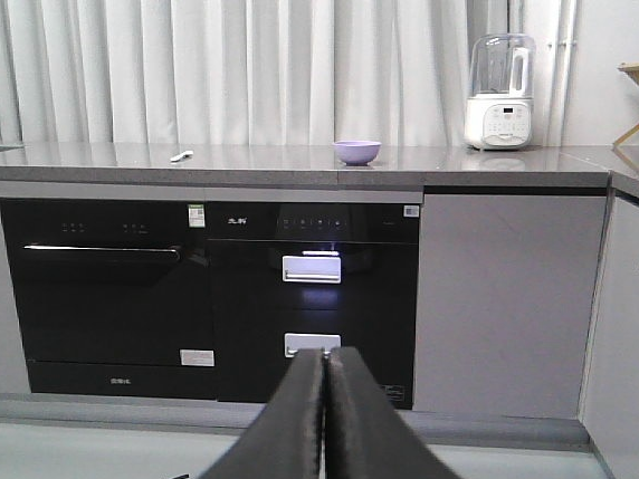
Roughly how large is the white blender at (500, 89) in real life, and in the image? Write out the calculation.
Actual size ≈ 36.9 cm
Edges: (497, 148), (503, 34)
Apparent size = sqrt((503 - 497)^2 + (148 - 34)^2) = 114 px
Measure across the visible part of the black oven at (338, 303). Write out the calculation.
Actual size ≈ 57.8 cm
Edges: (212, 299), (414, 306)
Apparent size = sqrt((414 - 212)^2 + (306 - 299)^2) = 202 px
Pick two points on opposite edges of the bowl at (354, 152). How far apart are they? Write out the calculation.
Actual size ≈ 11.2 cm
Edges: (336, 152), (378, 152)
Apparent size = 378 - 336 = 42 px
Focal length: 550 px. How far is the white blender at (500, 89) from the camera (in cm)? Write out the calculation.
Depth = focal length * actual size / apparent size = 550 * 36.9 / 114 = 178.0 cm
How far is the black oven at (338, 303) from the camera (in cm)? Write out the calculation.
Depth = focal length * actual size / apparent size = 550 * 57.8 / 202 = 157.4 cm
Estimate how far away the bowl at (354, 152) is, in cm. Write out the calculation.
Depth = focal length * actual size / apparent size = 550 * 11.2 / 42 = 146.7 cm
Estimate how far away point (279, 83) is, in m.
2.037
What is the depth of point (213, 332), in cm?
163.1
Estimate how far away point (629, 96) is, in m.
1.923
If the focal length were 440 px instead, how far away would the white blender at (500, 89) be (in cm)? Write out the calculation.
Depth = focal length * actual size / apparent size = 440 * 36.9 / 114 = 142.4 cm
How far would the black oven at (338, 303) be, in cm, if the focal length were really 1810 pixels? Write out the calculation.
Depth = focal length * actual size / apparent size = 1810 * 57.8 / 202 = 517.9 cm
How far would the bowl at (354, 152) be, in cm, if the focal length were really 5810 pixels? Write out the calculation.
Depth = focal length * actual size / apparent size = 5810 * 11.2 / 42 = 1549.3 cm
